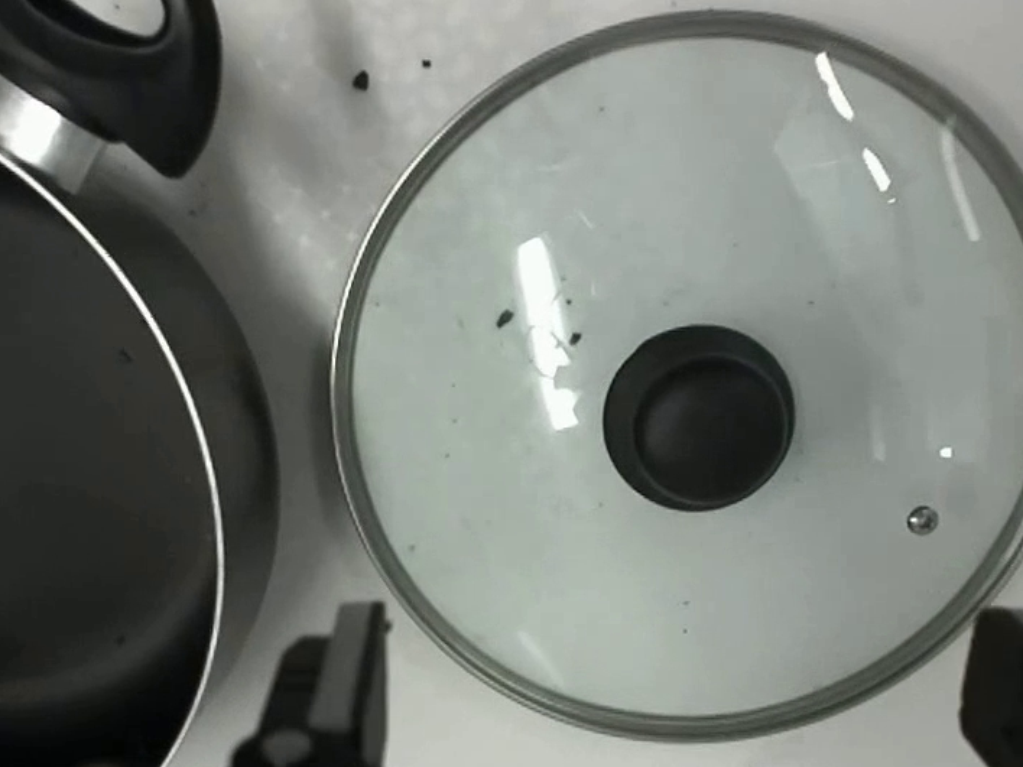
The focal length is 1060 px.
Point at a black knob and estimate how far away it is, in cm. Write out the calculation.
Position in the image: (698, 399)
Edges: (631, 485), (765, 351)
Span in the image = √((765 - 631)² + (485 - 351)²) = 190 px
Actual span ≈ 5.9 cm
Depth = focal length × actual span / span in the image = 1060 × 5.9 / 190 = 32.9 cm
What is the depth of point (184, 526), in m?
0.407
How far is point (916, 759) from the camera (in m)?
0.405
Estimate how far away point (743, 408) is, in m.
0.329
